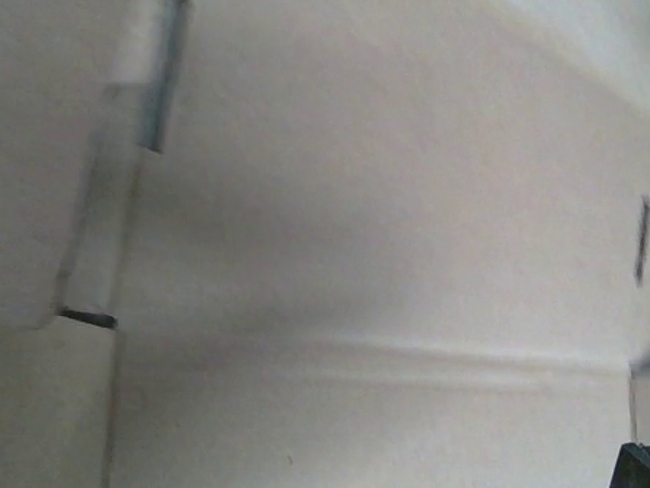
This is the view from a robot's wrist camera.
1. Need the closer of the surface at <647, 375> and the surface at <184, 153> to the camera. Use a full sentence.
Of the surface at <647, 375> and the surface at <184, 153>, the camera is closer to the surface at <184, 153>.
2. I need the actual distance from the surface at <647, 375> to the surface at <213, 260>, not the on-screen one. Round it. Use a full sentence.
The distance separating the surface at <647, 375> and the surface at <213, 260> is roughly 18 centimetres.
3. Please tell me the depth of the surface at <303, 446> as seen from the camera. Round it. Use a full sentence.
Along the camera's viewing axis, the surface at <303, 446> is 12 centimetres out.
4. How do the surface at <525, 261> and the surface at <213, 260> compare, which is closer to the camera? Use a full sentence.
When the surface at <525, 261> and the surface at <213, 260> are compared by distance to the camera, the closer is the surface at <213, 260>.
